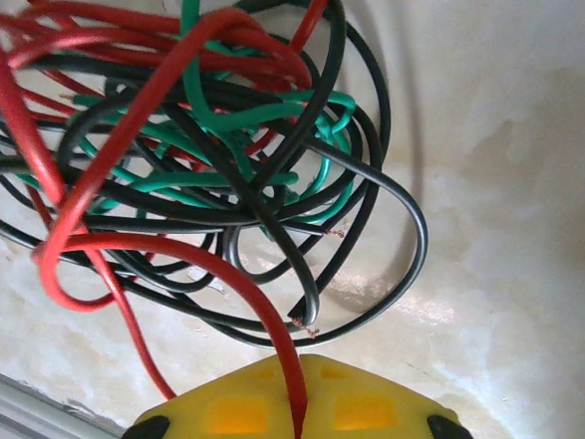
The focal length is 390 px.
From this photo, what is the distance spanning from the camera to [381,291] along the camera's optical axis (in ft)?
0.445

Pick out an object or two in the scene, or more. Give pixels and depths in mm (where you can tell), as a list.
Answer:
- table [509, 132]: 113 mm
- green cable [192, 1]

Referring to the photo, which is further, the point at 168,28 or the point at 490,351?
the point at 490,351

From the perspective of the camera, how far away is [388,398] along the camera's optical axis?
6.9 cm

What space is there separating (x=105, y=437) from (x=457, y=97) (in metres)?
0.223

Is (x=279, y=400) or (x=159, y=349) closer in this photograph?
(x=279, y=400)

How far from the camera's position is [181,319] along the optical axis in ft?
0.535

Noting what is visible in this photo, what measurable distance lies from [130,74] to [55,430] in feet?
0.696

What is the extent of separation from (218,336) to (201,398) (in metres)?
0.093

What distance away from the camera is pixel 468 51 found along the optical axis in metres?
0.112

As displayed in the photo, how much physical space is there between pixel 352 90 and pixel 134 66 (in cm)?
6.8

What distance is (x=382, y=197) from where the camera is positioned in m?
0.128

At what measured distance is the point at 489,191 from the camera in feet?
0.389

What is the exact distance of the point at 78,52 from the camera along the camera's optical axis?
81 mm

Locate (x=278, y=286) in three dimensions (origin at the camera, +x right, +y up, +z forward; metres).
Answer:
(-0.005, -0.025, 0.146)

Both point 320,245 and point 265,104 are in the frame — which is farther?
point 320,245

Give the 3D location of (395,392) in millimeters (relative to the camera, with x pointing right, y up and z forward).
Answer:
(19, -32, 70)

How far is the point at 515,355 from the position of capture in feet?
0.417
